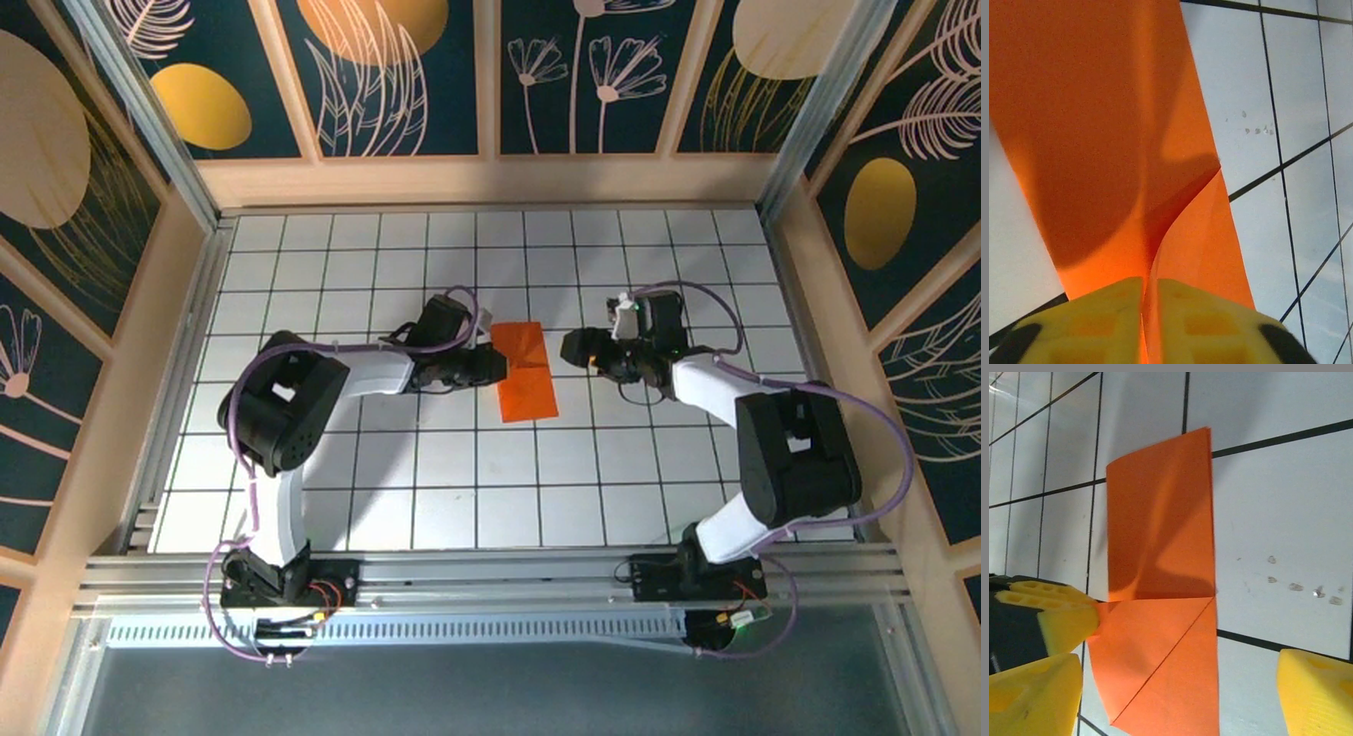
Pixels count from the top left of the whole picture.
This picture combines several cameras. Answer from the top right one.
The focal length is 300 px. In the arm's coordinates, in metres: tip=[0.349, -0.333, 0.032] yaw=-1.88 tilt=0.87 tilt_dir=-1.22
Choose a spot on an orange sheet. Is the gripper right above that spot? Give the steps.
Orange sheet: at (1093, 136)
Going straight down, the gripper lands at: (1109, 278)
Offset right in the image ≈ -0.009 m
Offset up in the image ≈ 0.051 m
Image right, in the arm's axes = (cos(yaw), sin(yaw)) = (cos(-1.88), sin(-1.88)) = (-0.304, -0.953)
Image up, in the arm's axes = (-sin(yaw), cos(yaw)) = (0.953, -0.304)
Move = offset right * image right + offset up * image up = -0.009 * (-0.304, -0.953) + 0.051 * (0.953, -0.304) = (0.051, -0.007) m
Target = tip + move = (0.349, -0.333) + (0.051, -0.007) = (0.400, -0.340) m
Distance to move = sqrt(0.051^2 + (-0.007)^2) = 0.051 m
Lined up (within 0.02 m)? 0.051 >= 0.02, so no
